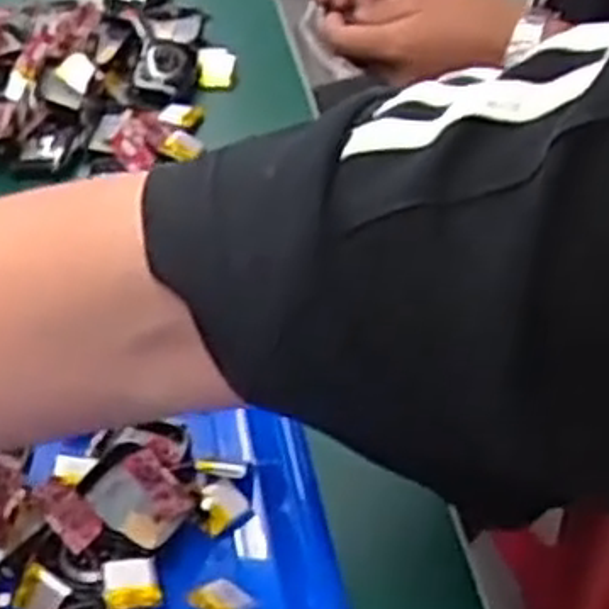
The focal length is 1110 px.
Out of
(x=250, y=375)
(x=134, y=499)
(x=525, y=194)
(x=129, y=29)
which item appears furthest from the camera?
(x=129, y=29)

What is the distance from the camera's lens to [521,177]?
279 millimetres

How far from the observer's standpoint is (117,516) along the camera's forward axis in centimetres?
42.1

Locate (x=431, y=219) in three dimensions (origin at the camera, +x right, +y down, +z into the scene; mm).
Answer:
(32, -21, 288)

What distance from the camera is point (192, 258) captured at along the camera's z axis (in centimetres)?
31.2

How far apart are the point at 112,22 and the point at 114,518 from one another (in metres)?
0.34

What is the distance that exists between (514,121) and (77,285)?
13.0 cm

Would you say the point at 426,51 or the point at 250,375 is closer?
the point at 250,375

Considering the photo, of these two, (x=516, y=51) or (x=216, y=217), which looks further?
(x=516, y=51)

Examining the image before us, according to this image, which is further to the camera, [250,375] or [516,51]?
[516,51]

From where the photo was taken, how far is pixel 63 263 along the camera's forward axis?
321mm

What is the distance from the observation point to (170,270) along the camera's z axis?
0.31m

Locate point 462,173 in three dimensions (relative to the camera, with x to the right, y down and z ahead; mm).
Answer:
(40, -33, 288)

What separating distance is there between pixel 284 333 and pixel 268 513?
5.84 inches

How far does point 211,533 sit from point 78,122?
0.933 feet

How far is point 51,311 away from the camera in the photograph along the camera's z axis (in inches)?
12.83

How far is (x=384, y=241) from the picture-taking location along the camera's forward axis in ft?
0.95

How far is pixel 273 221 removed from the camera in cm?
30.7

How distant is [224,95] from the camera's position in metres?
0.65

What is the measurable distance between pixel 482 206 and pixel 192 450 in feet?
0.65

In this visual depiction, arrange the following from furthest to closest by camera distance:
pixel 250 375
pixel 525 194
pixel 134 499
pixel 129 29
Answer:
pixel 129 29, pixel 134 499, pixel 250 375, pixel 525 194

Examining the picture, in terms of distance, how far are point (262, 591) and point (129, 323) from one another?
5.13 inches

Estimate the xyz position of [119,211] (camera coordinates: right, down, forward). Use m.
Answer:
(-0.054, -0.027, 0.327)
